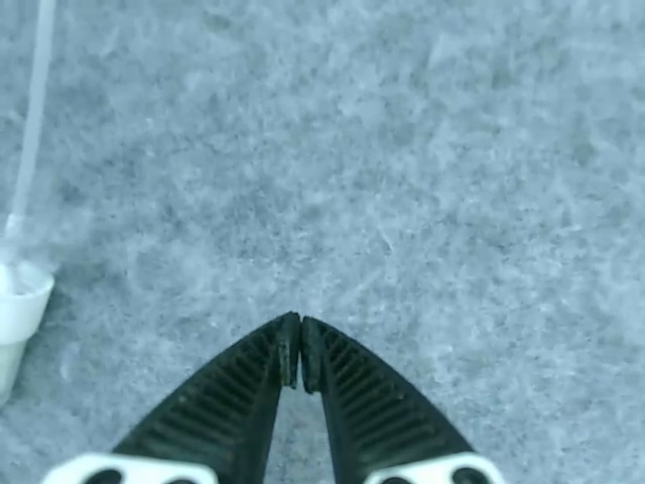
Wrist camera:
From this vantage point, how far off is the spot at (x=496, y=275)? The depth is 12.5 centimetres.
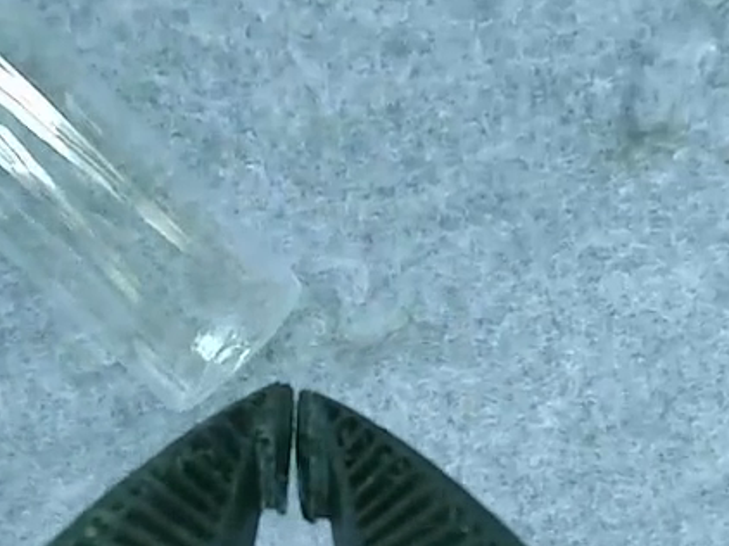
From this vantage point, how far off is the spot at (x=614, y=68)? The depth is 18.4 centimetres.
